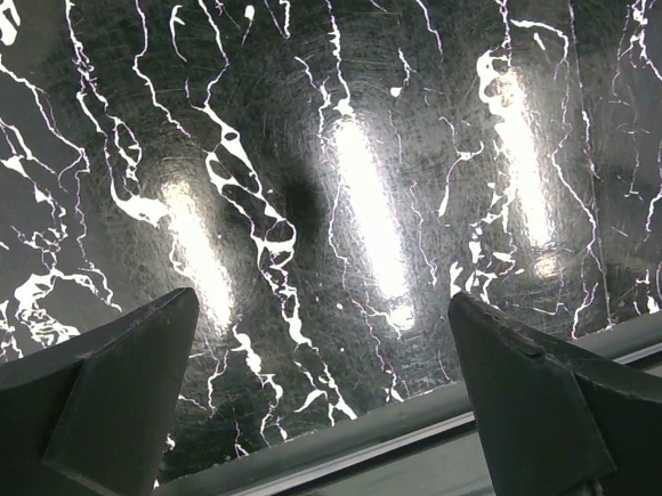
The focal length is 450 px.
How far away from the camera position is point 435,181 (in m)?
0.270

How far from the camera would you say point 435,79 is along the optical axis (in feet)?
0.838

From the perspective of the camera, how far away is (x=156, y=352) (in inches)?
4.50

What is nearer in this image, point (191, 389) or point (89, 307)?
point (89, 307)

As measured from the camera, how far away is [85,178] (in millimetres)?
243

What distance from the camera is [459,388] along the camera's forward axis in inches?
12.13

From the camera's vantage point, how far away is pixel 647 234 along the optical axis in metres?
0.299

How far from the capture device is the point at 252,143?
0.250 metres

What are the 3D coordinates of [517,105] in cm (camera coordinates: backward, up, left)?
(-26.5, 8.6, -11.2)

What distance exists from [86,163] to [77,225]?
0.035m

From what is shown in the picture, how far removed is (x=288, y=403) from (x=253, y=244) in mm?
109

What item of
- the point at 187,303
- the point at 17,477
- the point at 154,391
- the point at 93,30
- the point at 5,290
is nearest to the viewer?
the point at 17,477

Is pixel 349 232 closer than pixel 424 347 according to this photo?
Yes

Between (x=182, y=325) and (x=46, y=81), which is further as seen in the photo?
(x=46, y=81)

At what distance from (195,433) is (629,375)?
0.271 metres

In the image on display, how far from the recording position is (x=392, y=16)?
0.244 meters

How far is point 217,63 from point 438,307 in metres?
0.198

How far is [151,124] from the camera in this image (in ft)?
0.790

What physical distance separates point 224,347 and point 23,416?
216mm

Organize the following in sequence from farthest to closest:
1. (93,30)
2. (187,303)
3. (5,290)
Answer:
(5,290)
(93,30)
(187,303)

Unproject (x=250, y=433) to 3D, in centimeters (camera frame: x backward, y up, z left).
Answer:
(-29.4, -12.3, 5.3)

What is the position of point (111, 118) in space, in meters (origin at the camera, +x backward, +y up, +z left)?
(-0.237, 0.070, 0.119)

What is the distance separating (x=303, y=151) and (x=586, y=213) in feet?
0.619
